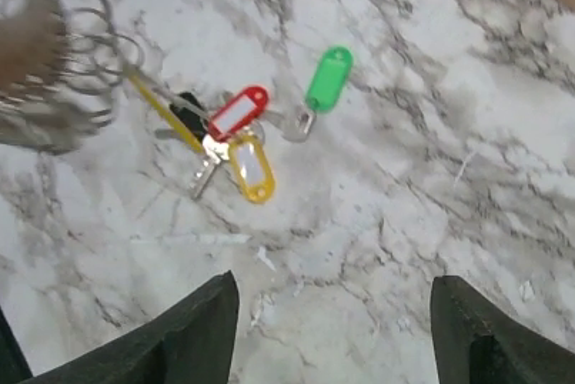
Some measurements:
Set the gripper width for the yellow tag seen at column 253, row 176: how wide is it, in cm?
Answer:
2.3 centimetres
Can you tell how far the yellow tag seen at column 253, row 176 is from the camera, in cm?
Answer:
36.5 centimetres
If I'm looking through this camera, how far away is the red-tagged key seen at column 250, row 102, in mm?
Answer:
384 millimetres
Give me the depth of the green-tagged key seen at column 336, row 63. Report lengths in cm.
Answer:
37.3 centimetres
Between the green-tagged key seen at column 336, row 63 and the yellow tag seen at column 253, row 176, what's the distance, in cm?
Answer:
9.3 centimetres
